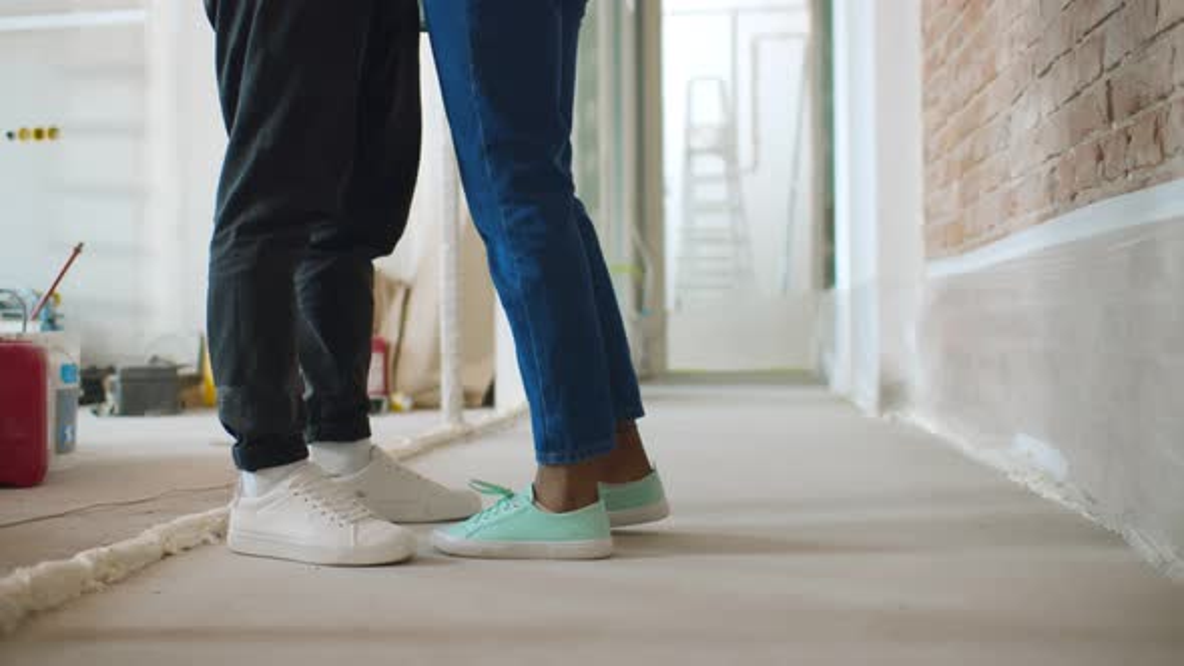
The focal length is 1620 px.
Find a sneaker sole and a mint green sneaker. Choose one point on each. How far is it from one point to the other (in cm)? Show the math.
Sneaker sole: at (314, 552), depth ≈ 230.6 cm
Mint green sneaker: at (526, 530), depth ≈ 235.4 cm
Offset across the image ≈ 30.2 cm
Depth offset = 235.4 - 230.6 = 4.8 cm
Total distance = √(offset across the image² + depth offset²) = √(30.2² + 4.8²) = 30.6 cm
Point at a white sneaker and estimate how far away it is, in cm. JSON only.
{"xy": [314, 524], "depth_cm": 231.2}
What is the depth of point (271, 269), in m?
2.312
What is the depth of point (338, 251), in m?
2.636
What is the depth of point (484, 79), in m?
2.267
